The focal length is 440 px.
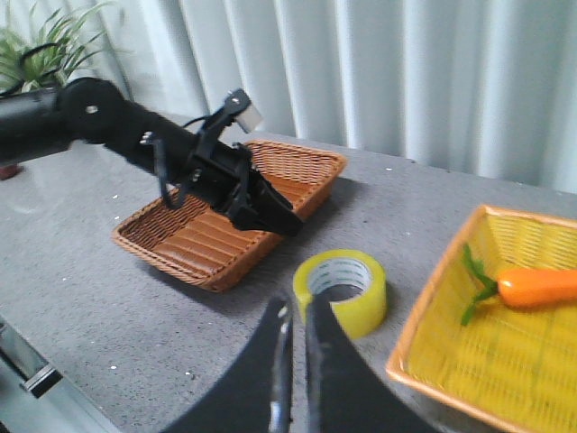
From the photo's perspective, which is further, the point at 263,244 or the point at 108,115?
the point at 263,244

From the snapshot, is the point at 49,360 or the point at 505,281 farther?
the point at 49,360

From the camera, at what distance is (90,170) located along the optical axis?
3.448ft

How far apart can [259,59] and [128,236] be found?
44.3 centimetres

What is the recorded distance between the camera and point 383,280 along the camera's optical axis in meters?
0.52

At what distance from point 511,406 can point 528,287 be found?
0.419 ft

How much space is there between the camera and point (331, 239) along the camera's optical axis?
66.9 cm

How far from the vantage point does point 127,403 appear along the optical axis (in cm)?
50.2

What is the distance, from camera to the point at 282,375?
0.253 feet

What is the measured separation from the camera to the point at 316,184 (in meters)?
0.70

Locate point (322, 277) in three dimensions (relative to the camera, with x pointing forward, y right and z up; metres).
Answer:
(0.576, 0.040, -0.091)

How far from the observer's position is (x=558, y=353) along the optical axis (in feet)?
1.46

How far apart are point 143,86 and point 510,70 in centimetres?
92.1

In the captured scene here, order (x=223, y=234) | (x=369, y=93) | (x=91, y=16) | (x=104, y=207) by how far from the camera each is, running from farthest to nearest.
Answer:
(x=91, y=16)
(x=104, y=207)
(x=369, y=93)
(x=223, y=234)

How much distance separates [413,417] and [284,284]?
553 mm

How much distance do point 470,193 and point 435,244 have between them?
5.37 inches

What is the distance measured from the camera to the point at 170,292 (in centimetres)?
64.0

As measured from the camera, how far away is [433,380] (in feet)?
1.40

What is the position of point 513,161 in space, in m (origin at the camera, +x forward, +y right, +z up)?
(0.700, 0.348, 0.072)

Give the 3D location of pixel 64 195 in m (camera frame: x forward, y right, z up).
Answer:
(0.969, -0.495, 0.026)

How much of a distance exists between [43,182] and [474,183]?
93.6cm

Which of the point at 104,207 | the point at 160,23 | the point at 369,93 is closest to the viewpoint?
the point at 369,93

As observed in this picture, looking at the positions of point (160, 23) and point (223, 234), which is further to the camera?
point (160, 23)
